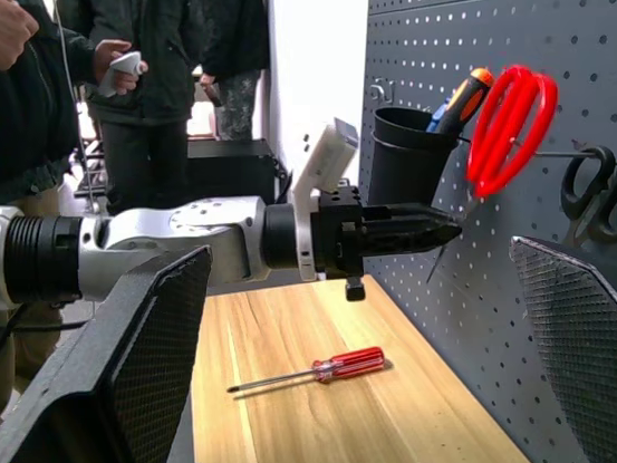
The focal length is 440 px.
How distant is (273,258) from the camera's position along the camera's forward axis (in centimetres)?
30.6

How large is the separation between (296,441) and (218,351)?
0.17 metres

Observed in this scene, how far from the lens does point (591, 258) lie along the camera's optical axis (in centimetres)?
7.9

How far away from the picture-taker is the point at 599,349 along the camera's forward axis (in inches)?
2.82

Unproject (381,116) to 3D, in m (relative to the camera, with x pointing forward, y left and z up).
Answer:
(0.419, -0.070, 0.111)

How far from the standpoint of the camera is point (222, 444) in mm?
412

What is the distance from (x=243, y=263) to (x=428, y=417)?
274mm

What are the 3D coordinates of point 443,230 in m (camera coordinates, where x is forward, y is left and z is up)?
(0.304, -0.094, 0.001)

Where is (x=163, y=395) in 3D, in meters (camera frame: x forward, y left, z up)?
(0.074, 0.024, -0.027)

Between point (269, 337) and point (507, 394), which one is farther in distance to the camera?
point (269, 337)

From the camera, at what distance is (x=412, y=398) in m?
0.47

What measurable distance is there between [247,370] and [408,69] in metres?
0.41

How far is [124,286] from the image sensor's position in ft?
0.25

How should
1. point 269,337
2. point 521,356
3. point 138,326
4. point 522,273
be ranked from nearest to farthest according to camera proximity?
point 138,326, point 522,273, point 521,356, point 269,337

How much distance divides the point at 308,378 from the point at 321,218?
273mm

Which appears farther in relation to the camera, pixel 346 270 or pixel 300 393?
pixel 300 393

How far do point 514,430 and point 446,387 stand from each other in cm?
8.5

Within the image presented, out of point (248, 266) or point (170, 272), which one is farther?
point (248, 266)

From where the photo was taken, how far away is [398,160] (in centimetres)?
38.3

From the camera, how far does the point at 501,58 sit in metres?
0.37

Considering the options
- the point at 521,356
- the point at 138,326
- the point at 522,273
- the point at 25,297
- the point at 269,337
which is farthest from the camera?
the point at 269,337

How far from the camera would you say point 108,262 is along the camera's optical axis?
27.7cm
